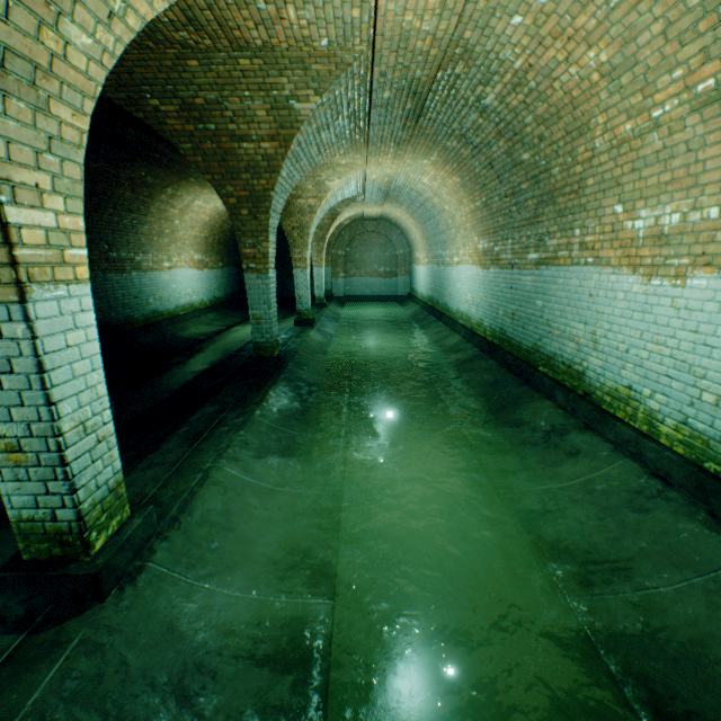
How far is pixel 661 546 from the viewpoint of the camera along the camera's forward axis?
9.21ft

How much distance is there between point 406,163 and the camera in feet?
29.3

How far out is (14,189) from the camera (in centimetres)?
171

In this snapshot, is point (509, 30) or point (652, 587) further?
point (509, 30)

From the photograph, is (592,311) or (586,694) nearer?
(586,694)

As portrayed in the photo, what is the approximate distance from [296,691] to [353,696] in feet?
1.13

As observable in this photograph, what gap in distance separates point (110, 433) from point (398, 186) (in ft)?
36.9

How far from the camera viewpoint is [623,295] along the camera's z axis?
13.0ft

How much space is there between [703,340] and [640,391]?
0.86 meters

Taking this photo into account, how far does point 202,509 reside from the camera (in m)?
3.10

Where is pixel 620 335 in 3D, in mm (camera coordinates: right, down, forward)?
(2901, -283, 4027)

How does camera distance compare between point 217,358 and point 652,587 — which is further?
point 217,358

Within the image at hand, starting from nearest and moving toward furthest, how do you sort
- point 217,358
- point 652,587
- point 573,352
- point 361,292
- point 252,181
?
point 652,587
point 573,352
point 252,181
point 217,358
point 361,292

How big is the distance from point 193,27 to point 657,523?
646 cm

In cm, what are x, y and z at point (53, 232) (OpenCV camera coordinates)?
(-165, -69, 194)

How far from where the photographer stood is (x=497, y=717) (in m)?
2.00

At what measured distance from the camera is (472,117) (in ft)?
18.1

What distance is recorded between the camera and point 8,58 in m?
1.59

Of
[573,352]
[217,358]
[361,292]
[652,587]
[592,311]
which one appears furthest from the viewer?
[361,292]

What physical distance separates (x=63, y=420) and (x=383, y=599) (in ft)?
8.04

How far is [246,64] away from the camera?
4.38m

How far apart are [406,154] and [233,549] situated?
27.9 feet

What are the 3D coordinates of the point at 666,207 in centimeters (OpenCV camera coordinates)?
(282, -141, 332)
